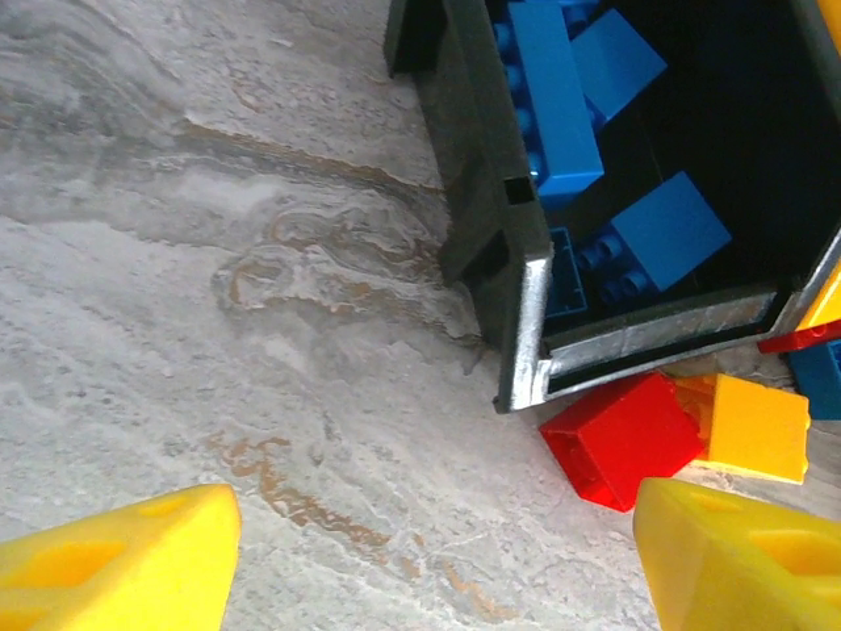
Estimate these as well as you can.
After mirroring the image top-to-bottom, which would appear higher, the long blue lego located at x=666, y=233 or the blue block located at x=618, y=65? the long blue lego
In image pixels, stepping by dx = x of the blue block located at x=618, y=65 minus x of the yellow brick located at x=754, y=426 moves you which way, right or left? left
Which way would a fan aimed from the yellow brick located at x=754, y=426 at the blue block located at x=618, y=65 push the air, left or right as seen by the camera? left
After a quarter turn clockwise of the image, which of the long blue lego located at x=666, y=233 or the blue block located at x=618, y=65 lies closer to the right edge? the blue block
